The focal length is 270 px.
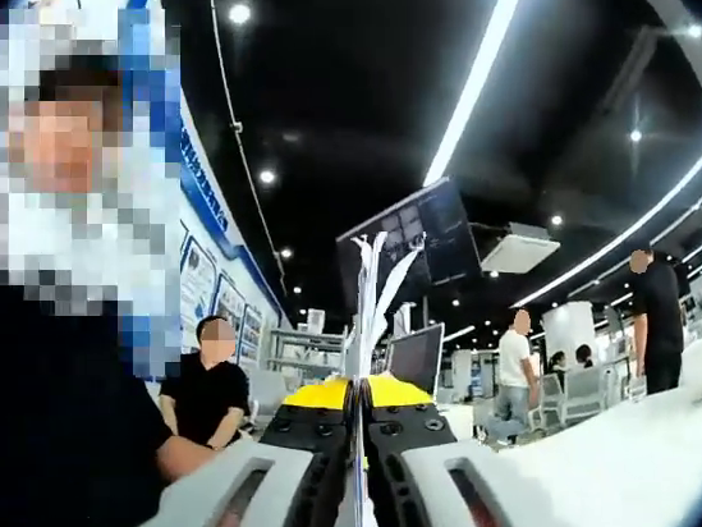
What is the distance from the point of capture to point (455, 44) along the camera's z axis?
1365 mm

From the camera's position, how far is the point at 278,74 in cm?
172.7

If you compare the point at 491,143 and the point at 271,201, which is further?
the point at 271,201

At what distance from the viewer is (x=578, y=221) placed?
8.813 feet

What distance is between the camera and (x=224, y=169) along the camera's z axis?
99.23 inches

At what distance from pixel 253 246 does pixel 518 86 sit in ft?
12.612

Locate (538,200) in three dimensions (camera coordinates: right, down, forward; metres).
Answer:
(2.224, -0.737, 2.570)

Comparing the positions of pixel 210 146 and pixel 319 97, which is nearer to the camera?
pixel 319 97

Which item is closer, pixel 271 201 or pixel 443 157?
pixel 443 157

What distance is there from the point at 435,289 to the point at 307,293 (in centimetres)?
473.6

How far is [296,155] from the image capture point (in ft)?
8.301

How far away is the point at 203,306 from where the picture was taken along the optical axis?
2.261 m

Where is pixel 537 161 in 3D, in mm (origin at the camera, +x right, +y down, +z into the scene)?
(1909, -1030, 2133)

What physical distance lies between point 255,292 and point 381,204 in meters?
2.290

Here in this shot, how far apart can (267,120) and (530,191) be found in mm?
2857

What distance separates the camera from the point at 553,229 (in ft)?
9.651

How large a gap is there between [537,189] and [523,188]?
0.201 metres

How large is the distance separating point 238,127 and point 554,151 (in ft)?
9.876

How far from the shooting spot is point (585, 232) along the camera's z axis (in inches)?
111.43

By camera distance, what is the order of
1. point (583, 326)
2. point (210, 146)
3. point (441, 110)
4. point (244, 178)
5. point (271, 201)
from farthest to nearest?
1. point (583, 326)
2. point (271, 201)
3. point (244, 178)
4. point (210, 146)
5. point (441, 110)

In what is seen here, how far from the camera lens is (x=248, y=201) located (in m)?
3.104

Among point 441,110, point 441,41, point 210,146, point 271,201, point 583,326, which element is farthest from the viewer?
point 583,326

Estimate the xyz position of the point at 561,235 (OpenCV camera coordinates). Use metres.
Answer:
(3.036, -0.375, 3.004)
